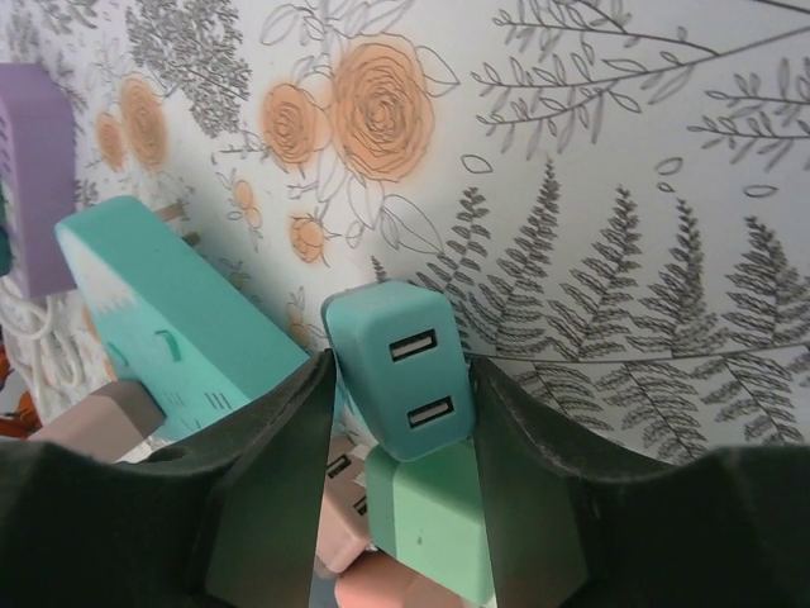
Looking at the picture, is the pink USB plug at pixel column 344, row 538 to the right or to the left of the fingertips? left
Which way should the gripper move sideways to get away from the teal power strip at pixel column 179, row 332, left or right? right
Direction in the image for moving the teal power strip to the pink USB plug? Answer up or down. down
